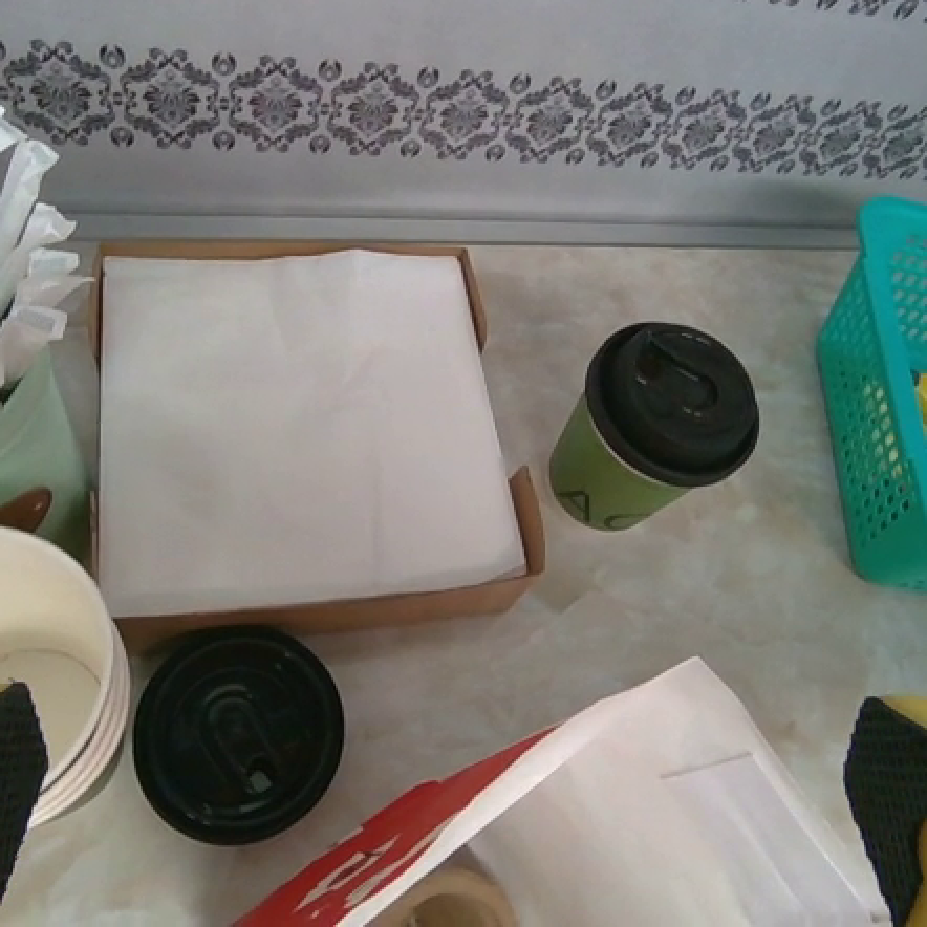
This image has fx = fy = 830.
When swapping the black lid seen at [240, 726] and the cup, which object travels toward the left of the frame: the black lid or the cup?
The cup.

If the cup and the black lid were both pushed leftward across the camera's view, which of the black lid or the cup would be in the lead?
The black lid.

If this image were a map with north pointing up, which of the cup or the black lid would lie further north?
The cup.

